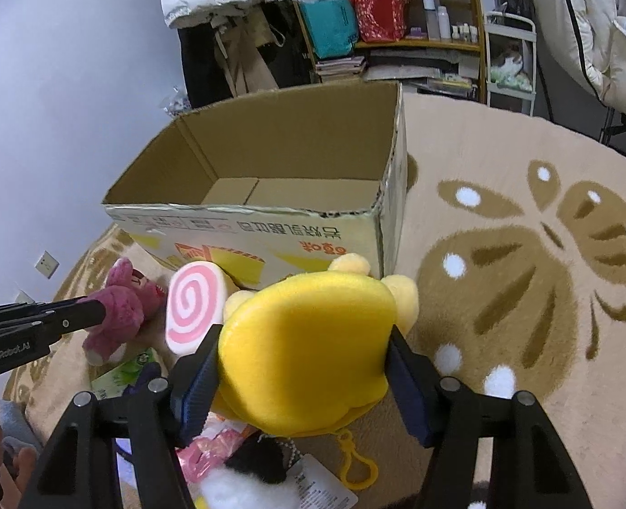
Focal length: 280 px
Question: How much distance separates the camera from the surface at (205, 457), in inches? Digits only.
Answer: 4.8

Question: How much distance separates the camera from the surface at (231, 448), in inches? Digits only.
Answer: 5.1

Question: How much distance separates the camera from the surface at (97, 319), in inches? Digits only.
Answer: 6.2

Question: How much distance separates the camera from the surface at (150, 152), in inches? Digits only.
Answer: 9.5

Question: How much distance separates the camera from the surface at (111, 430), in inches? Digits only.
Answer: 2.1

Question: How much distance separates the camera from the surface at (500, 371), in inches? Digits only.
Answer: 5.9

